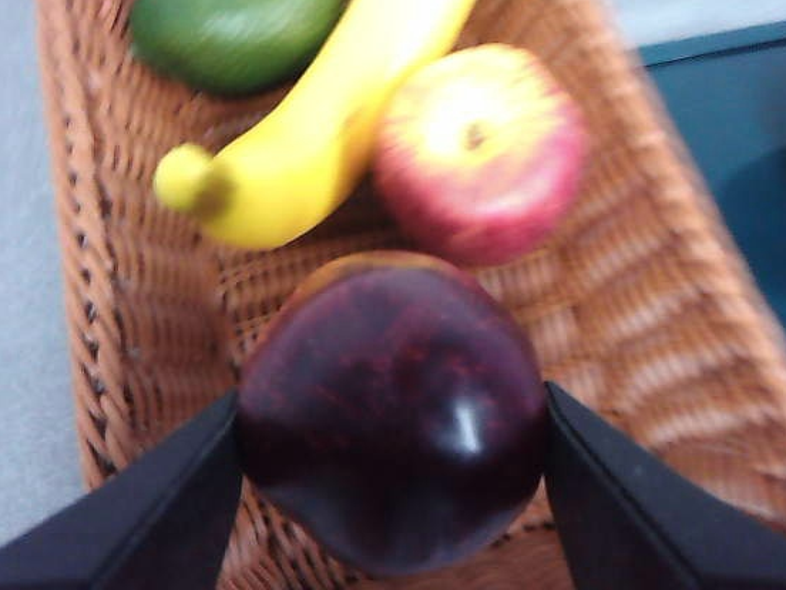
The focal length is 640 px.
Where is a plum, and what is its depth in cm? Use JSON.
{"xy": [388, 411], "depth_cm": 9.4}
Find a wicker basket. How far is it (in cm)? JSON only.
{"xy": [86, 275], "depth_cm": 19.2}
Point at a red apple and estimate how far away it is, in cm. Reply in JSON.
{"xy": [481, 151], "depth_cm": 19.5}
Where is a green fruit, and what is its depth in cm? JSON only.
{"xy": [237, 10], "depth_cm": 23.1}
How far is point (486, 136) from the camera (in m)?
0.197
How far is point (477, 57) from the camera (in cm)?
20.3
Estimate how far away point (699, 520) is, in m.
0.076
